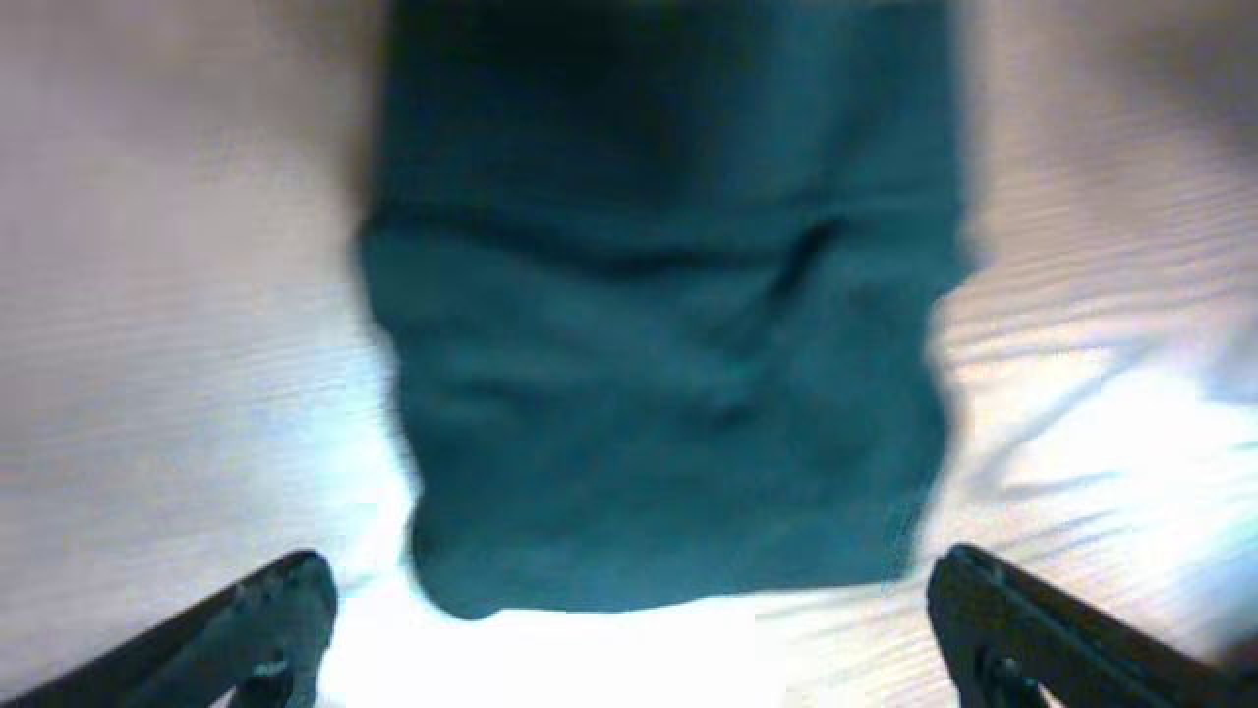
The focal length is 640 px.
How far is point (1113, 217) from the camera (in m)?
0.274
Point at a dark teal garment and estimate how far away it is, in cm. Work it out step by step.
Pixel: (661, 262)
Edges: (374, 308), (930, 308)
Size in the image = 930 − 374 = 556 px
Actual size ≈ 21.1 cm
Depth = focal length × actual size ÷ size in the image = 640 × 21.1 ÷ 556 = 24.3 cm
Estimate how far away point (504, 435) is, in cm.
22.5
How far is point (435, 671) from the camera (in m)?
0.234
